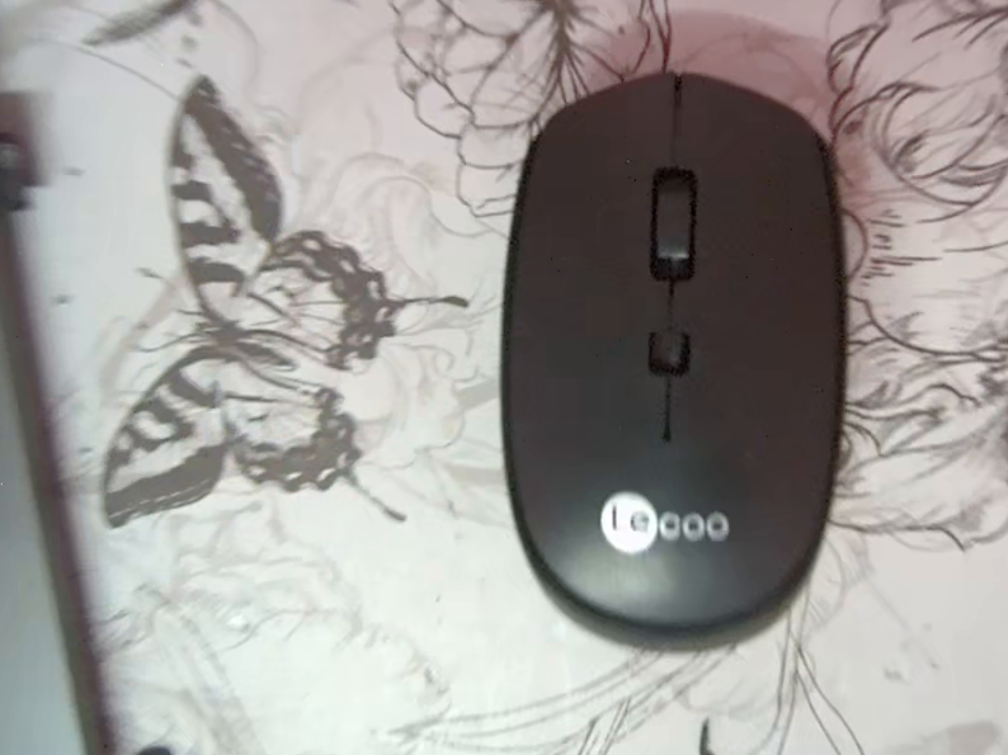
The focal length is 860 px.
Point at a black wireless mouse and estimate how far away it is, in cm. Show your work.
Position in the image: (673, 324)
Edge pixels: (502, 361), (843, 361)
Apparent span = 843 − 502 = 341 px
True span ≈ 5.6 cm
Depth = focal length × true span / apparent span = 860 × 5.6 / 341 = 14.1 cm
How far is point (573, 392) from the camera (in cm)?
14.3
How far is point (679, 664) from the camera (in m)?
0.18
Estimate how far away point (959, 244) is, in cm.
15.5
